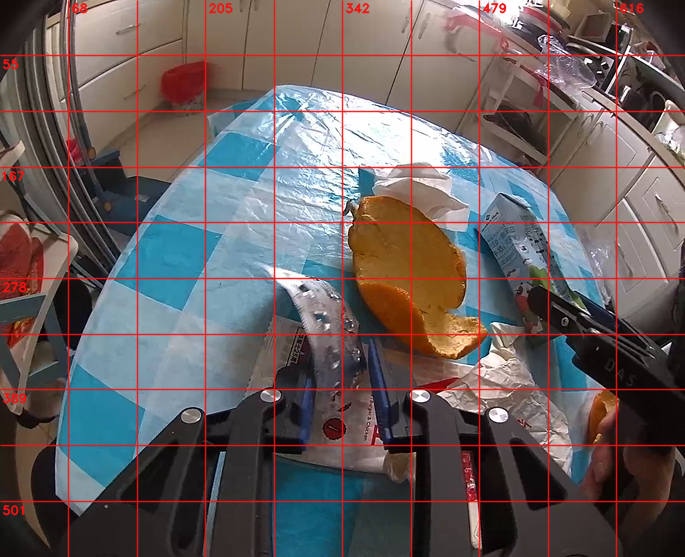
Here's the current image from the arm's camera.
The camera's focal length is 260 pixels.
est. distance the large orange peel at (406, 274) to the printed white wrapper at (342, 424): 8.9 cm
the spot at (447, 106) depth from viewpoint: 95.4 cm
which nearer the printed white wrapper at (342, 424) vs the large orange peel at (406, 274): the printed white wrapper
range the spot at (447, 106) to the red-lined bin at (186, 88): 120.6 cm
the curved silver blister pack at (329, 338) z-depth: 10.3 cm
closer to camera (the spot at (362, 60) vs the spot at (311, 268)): the spot at (311, 268)
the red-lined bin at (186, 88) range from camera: 80.8 cm
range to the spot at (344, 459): 10.1 cm
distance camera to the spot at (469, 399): 10.8 cm
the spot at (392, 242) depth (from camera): 15.3 cm
